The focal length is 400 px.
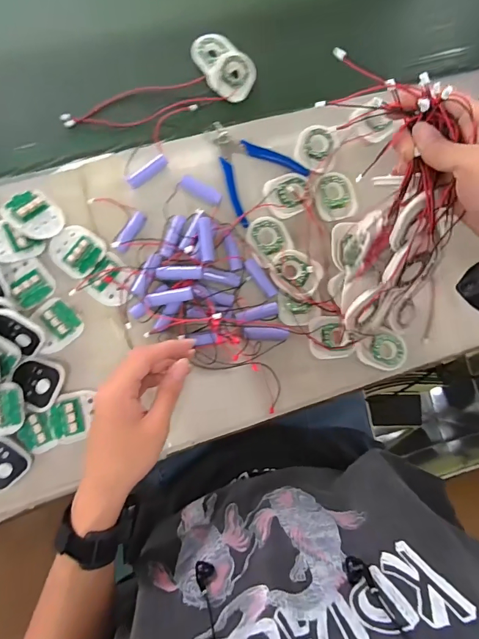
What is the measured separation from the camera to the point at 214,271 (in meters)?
0.458

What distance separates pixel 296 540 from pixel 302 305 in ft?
0.780

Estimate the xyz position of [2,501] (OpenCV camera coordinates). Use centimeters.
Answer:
(-24.5, 18.8, 41.8)

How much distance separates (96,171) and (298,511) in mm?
415

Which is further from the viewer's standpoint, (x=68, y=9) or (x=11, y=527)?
(x=68, y=9)

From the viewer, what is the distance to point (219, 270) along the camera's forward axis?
45.8 cm

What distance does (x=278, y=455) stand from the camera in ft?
1.687

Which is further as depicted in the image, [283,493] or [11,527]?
[11,527]

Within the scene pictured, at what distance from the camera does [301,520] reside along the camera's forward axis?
0.372m

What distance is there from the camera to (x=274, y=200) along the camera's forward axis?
477 mm

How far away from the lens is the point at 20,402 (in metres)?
0.406

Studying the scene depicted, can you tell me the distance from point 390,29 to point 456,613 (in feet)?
2.620

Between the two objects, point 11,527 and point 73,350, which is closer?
point 73,350

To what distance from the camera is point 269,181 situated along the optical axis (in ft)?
1.573

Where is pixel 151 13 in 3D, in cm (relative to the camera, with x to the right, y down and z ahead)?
(-15.0, -52.2, 68.9)

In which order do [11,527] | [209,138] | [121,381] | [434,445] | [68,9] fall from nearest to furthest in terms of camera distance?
[121,381], [209,138], [11,527], [68,9], [434,445]

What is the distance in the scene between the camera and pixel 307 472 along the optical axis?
456 millimetres

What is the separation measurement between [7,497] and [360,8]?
2.805ft

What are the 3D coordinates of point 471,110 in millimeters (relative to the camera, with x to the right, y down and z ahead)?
(159, -143, 276)

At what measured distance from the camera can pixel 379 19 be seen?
0.670 meters

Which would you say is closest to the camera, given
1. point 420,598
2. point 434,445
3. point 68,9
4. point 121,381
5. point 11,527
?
point 420,598

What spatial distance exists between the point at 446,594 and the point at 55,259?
44.1cm

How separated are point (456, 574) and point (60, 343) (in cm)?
39.7
